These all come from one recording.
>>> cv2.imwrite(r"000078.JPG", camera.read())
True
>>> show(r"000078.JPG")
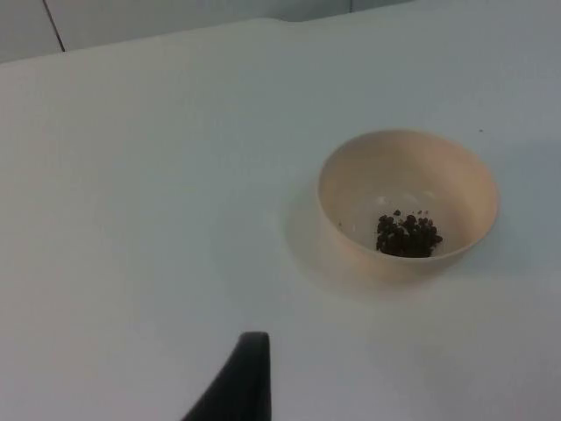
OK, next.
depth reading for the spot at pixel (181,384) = 408 mm
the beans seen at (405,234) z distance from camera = 486 mm
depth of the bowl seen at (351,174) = 494 mm
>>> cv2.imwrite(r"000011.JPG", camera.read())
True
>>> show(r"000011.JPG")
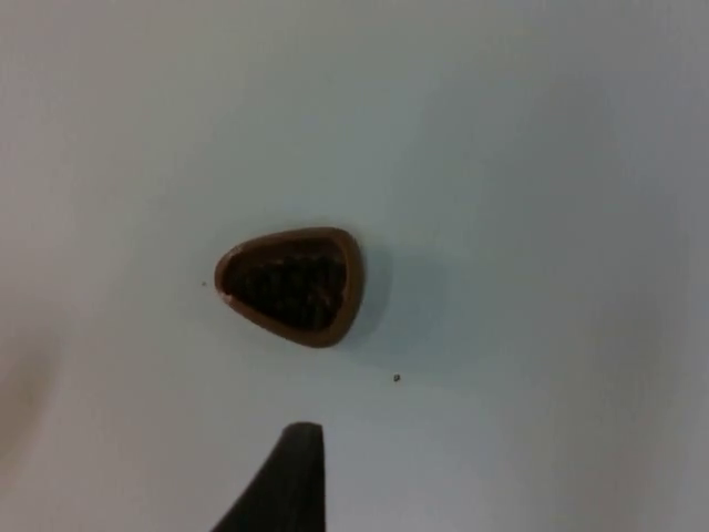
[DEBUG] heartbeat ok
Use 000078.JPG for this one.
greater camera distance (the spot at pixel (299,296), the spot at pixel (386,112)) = the spot at pixel (386,112)
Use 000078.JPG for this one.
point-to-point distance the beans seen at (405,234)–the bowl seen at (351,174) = 73 mm
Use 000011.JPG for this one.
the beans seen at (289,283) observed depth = 433 mm
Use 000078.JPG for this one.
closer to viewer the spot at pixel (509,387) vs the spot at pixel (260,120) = the spot at pixel (509,387)
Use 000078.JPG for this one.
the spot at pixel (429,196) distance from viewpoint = 512 mm
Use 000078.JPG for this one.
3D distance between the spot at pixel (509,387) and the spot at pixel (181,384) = 243 mm
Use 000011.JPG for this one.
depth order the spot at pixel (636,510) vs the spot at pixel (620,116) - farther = the spot at pixel (620,116)
